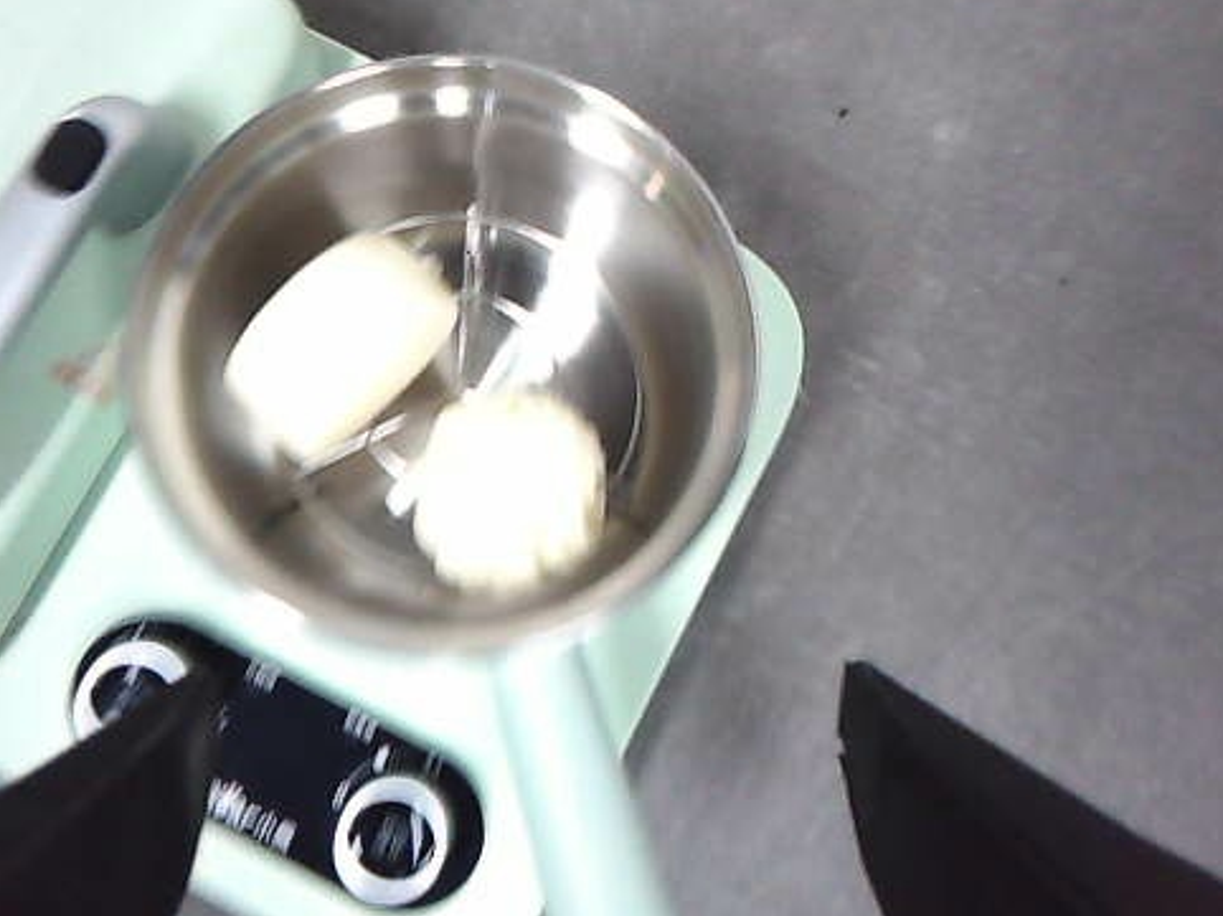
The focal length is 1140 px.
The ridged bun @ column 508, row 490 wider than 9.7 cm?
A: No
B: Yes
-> A
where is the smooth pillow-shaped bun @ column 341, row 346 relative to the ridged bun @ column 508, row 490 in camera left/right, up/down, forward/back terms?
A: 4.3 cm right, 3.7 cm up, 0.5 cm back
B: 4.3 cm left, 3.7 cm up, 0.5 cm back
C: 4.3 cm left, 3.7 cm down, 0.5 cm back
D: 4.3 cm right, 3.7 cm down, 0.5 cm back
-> B
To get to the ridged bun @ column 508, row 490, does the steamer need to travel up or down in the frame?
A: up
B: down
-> B
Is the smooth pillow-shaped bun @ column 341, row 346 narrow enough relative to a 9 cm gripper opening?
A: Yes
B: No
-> A
